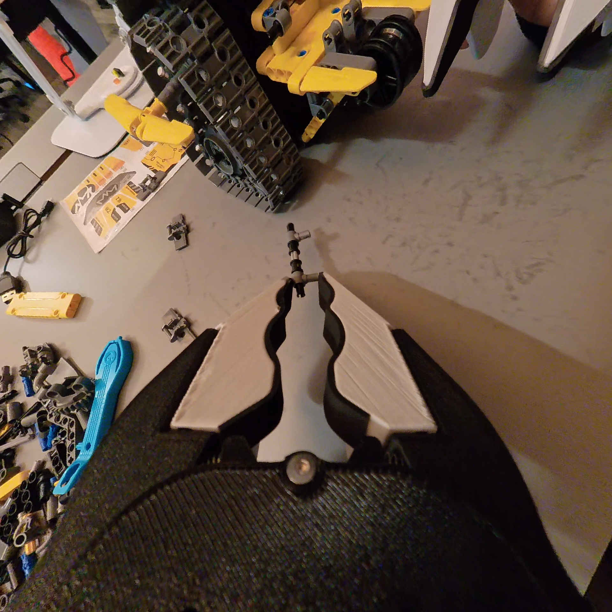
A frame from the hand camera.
nearer item, the surface at 558,426 vs the sticker sheet near 116,192 = surface at 558,426
the grey table near 463,198 z distance from camera (mm) = 162
the surface at 19,63 depth estimate (mm) = 2628
closest between the surface at 286,391 and the surface at 80,15 = surface at 286,391
point-to-point distance the surface at 286,391–the sticker sheet near 116,192 (mm) = 292
estimated depth of the surface at 50,41 (mm) = 1850
